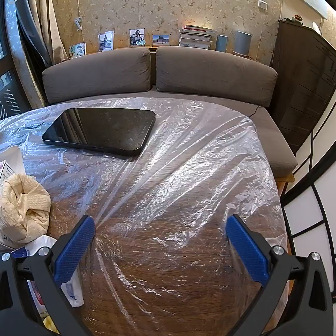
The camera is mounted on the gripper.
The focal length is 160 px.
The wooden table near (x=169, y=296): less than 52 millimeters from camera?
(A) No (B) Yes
(A)
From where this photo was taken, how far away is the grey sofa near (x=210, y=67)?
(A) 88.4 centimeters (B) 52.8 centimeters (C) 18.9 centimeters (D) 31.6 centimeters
(A)
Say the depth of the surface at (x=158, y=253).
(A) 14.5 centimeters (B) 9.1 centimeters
(B)
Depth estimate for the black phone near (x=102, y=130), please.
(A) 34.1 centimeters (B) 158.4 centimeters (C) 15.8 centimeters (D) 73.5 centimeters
(C)
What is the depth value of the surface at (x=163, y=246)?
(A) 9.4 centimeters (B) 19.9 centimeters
(A)
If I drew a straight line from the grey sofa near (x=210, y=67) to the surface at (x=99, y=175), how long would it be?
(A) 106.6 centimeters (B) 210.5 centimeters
(A)
